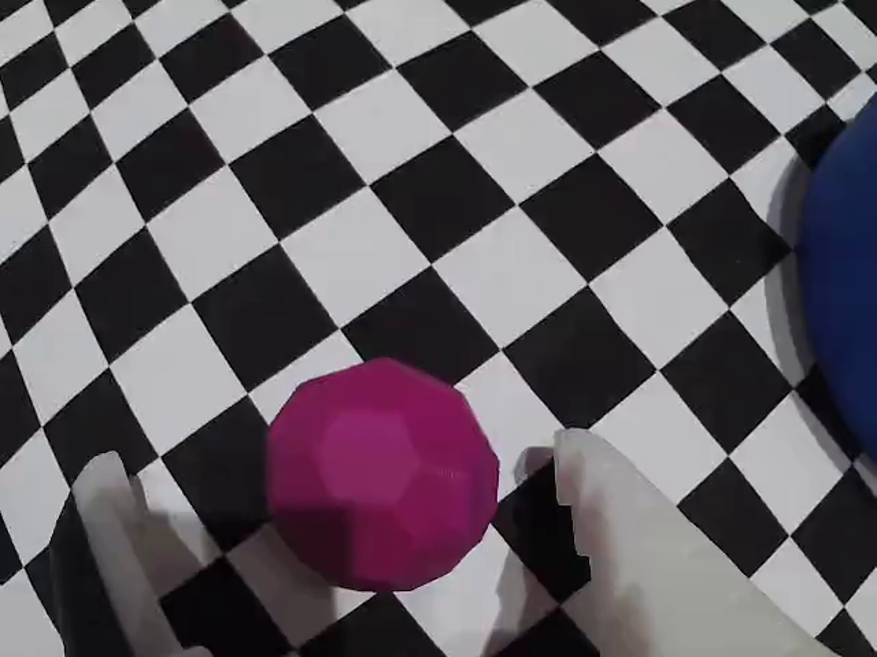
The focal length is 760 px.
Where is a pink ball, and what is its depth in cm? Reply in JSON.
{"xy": [385, 471], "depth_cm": 9.2}
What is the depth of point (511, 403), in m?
0.128
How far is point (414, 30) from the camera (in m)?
0.153
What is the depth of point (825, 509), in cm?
12.6
